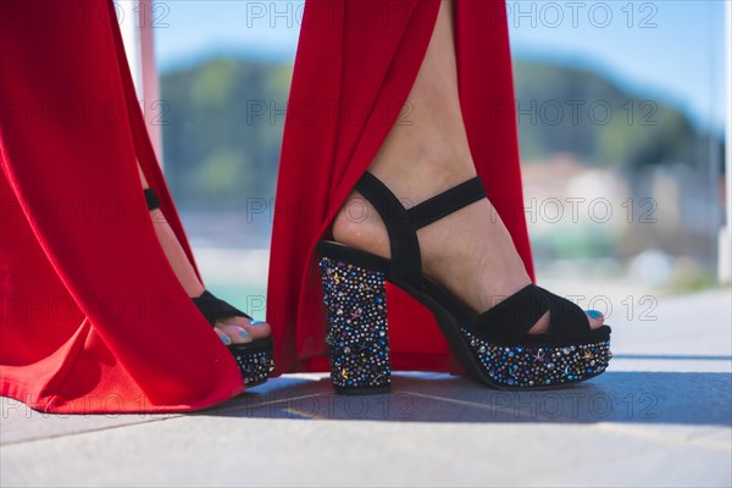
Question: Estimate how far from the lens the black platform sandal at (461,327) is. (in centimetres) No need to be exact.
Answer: Around 101 cm.

